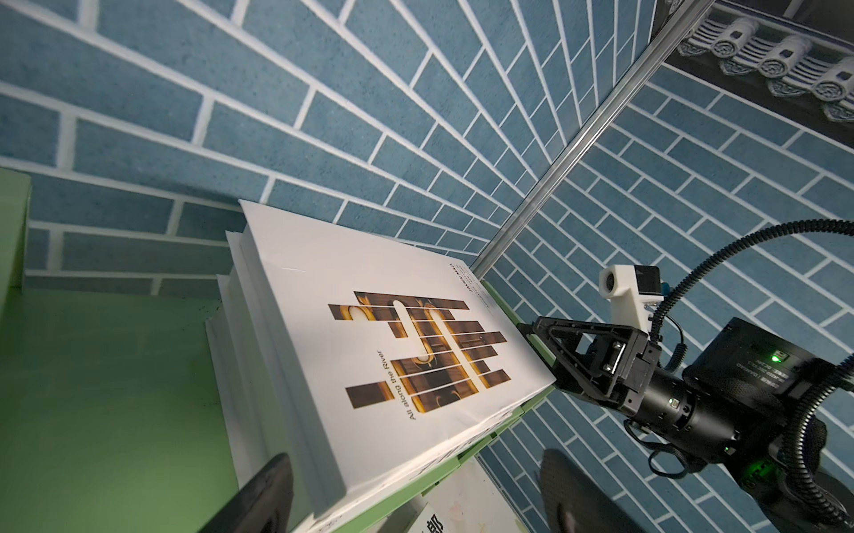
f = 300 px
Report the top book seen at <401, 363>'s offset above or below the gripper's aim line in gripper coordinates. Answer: down 2.8 centimetres
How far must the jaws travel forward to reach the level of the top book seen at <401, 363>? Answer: 8.1 centimetres
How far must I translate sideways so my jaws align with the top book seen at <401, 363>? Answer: left 0.6 centimetres
